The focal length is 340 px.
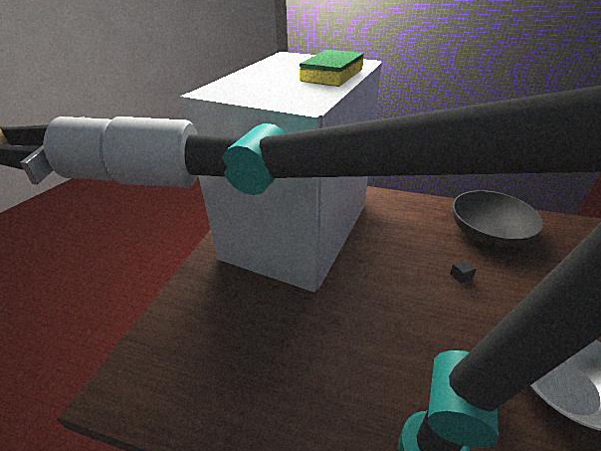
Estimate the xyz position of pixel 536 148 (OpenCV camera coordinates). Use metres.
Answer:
(0.118, -0.038, 0.171)

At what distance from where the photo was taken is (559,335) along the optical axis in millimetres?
202

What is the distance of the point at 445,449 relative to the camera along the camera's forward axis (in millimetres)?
327

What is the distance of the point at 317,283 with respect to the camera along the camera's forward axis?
1.892 feet

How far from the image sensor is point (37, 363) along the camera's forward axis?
1341 mm

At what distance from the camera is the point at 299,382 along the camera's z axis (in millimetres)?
458

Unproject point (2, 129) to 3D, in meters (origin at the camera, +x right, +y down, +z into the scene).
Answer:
(-0.313, -0.100, 0.365)

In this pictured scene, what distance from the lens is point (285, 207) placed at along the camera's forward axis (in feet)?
1.631

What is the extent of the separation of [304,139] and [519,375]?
23.2 cm

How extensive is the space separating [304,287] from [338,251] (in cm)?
11.0

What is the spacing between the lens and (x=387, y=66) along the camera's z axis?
96.1 cm

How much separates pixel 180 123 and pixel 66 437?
4.270 feet

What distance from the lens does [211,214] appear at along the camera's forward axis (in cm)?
57.9

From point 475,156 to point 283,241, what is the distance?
1.232ft

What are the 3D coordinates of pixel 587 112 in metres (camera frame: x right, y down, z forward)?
(0.130, -0.051, 0.155)

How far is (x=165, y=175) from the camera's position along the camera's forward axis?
1.098 feet

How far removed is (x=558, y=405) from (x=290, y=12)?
1.030 m

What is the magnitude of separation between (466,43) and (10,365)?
1.901 meters
